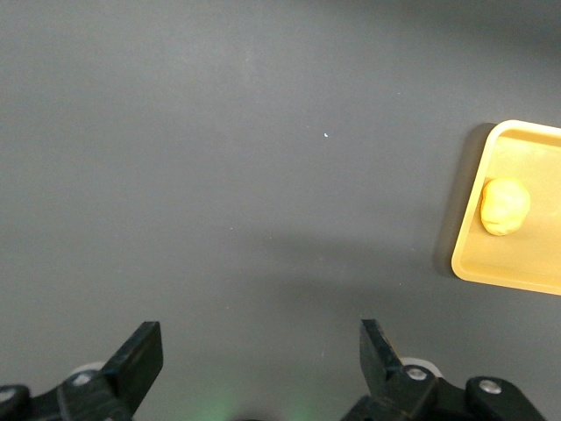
the spot at pixel (365, 62) camera range:
516 mm
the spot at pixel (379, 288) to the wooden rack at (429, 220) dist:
Not in view
the spot at pixel (526, 117) z distance from camera:
536 mm
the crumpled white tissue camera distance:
Can't see any crumpled white tissue
